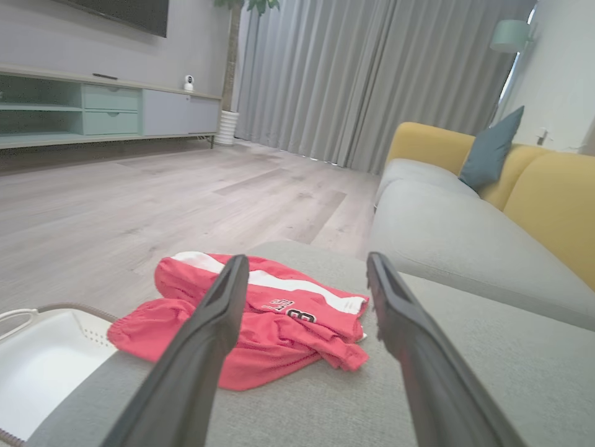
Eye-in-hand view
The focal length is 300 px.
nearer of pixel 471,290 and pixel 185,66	pixel 471,290
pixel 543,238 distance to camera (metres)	1.1
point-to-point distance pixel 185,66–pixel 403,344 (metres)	3.5
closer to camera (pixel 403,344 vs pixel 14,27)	pixel 403,344
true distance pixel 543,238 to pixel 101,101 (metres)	2.4
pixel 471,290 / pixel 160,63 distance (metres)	3.0
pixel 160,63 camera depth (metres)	2.7
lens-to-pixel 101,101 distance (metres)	1.9
